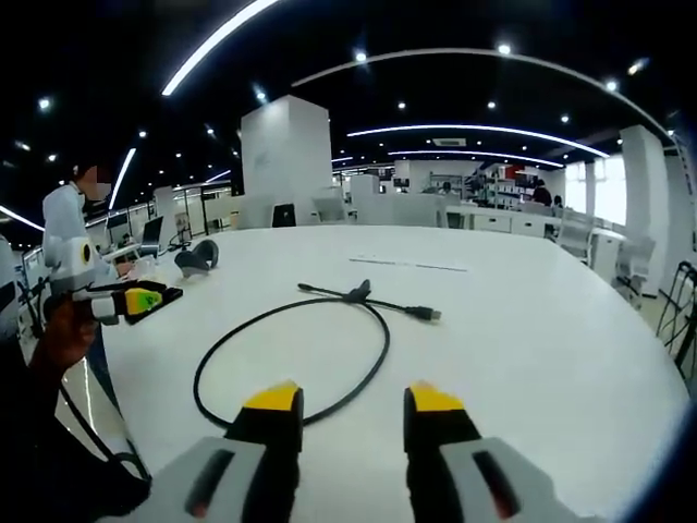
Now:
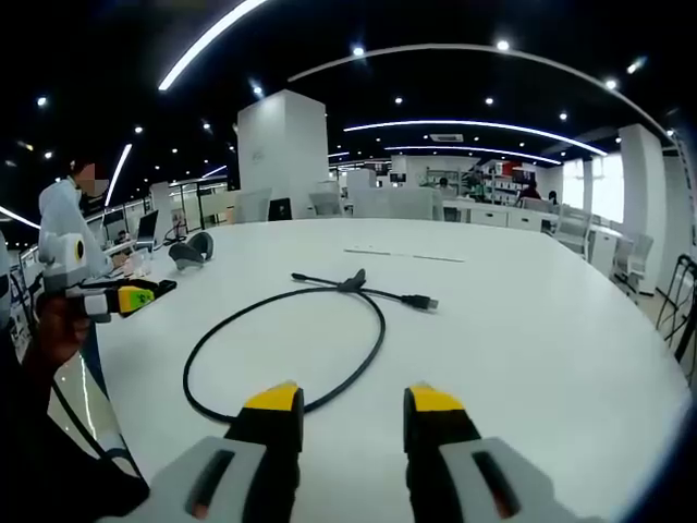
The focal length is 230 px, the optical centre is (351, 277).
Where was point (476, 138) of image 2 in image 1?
[479, 143]
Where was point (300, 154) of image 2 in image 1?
[303, 159]
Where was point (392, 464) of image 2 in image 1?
[395, 470]
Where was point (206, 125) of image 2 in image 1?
[209, 130]
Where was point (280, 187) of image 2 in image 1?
[284, 193]
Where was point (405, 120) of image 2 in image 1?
[408, 125]
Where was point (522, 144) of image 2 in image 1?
[524, 147]
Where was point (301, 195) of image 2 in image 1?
[305, 201]
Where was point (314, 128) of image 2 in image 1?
[317, 133]
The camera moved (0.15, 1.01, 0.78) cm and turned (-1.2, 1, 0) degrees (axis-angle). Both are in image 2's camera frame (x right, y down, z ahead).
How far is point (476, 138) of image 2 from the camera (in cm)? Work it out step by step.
Match in image 1: (479, 143)
Lens distortion: too large to triangulate
Depth ~ 469.3 cm
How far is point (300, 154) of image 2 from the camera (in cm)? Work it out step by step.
Match in image 1: (303, 159)
Lens distortion: too large to triangulate
Depth ~ 286.7 cm
